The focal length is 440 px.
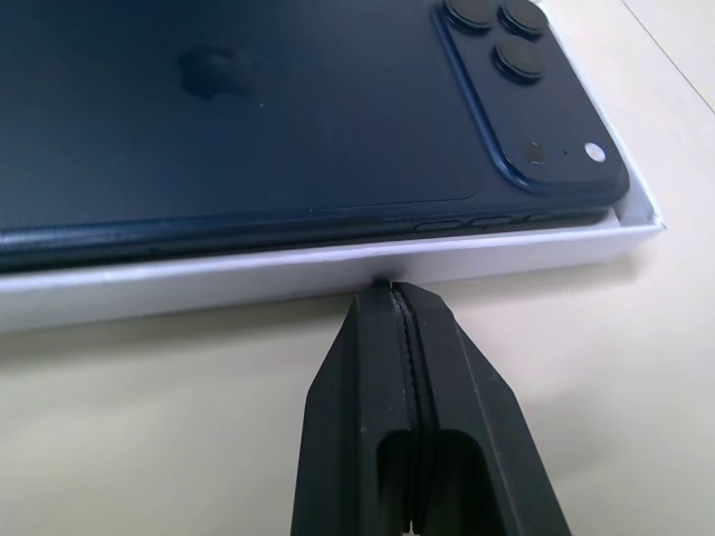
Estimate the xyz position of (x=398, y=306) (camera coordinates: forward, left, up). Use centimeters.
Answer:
(7.7, -0.8, -0.7)

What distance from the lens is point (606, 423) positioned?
0.104 metres

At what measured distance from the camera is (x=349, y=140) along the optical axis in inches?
3.76

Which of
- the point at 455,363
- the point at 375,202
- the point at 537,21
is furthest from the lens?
the point at 537,21

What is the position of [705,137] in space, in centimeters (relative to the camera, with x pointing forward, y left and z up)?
(18.1, -14.7, 5.4)

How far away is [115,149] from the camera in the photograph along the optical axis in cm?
8.0

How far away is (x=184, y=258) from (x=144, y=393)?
0.027 meters

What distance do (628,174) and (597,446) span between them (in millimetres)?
73

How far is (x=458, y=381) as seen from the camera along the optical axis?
6.4 centimetres

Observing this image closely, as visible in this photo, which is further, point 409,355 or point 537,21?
point 537,21

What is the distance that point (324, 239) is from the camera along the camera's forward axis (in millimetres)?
87

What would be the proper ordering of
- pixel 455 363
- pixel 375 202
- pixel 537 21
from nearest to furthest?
1. pixel 455 363
2. pixel 375 202
3. pixel 537 21

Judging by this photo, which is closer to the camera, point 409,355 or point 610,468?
point 409,355

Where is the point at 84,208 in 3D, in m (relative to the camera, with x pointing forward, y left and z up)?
(0.074, 0.045, 0.010)

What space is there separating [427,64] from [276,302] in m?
0.074

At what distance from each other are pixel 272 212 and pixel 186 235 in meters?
0.016

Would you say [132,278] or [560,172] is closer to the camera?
[132,278]

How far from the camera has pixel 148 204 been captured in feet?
0.252

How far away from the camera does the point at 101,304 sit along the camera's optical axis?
3.20 inches

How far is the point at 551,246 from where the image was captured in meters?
0.108

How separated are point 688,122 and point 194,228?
20.7 centimetres

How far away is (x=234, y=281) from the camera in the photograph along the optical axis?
0.275ft

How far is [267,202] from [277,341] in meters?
0.028
